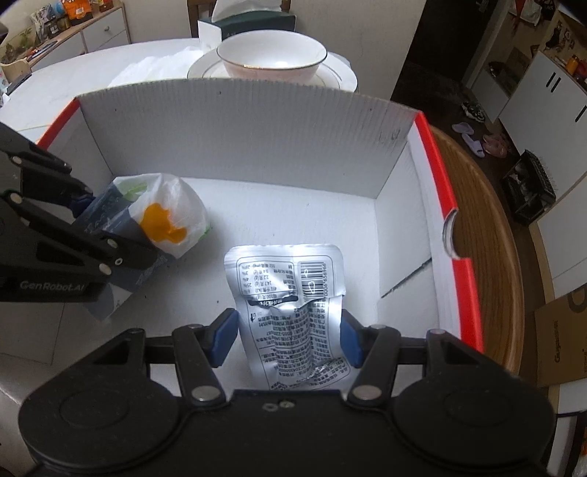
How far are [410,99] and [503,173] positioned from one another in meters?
0.895

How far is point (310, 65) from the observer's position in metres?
0.214

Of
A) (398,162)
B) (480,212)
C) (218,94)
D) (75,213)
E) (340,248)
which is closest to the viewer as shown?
(75,213)

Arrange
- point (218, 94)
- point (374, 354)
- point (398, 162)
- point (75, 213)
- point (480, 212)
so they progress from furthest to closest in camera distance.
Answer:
point (480, 212)
point (398, 162)
point (218, 94)
point (75, 213)
point (374, 354)

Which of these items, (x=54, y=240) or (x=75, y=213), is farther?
(x=75, y=213)

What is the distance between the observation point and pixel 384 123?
0.559ft

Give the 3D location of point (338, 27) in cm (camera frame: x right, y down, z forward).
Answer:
(20.6, -90.5, 81.9)

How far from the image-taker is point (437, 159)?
5.48 inches

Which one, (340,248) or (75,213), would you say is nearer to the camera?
(75,213)

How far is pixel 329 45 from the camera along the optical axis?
90.6cm

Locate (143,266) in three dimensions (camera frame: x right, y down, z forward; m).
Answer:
(-0.094, 0.010, 0.162)

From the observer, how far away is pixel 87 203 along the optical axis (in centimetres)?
13.9

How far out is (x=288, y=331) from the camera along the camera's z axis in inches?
5.31

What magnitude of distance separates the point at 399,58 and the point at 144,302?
125.6 cm

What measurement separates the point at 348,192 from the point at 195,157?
0.462 ft

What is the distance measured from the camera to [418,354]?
0.080 metres

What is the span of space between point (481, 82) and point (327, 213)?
2.827 m

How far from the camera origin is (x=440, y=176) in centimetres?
13.4

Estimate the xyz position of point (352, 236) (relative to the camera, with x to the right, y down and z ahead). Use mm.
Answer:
(56, -13, 231)

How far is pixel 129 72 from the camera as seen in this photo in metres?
0.349

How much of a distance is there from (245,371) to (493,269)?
0.256 m

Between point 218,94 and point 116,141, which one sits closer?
point 218,94

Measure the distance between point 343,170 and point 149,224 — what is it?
15.6 centimetres
